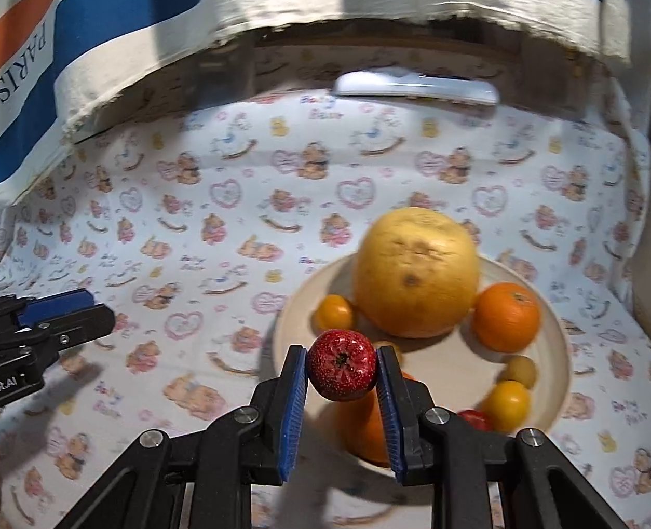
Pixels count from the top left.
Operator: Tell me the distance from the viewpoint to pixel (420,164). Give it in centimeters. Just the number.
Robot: 26.8
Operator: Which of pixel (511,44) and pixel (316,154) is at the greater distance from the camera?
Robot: pixel (511,44)
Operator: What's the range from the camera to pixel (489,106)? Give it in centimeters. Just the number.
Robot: 22.6
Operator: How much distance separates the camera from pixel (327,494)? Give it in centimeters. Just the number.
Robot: 13.1
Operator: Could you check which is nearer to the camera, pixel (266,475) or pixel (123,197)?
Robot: pixel (266,475)
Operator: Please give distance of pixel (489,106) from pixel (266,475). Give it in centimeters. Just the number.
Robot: 29.3
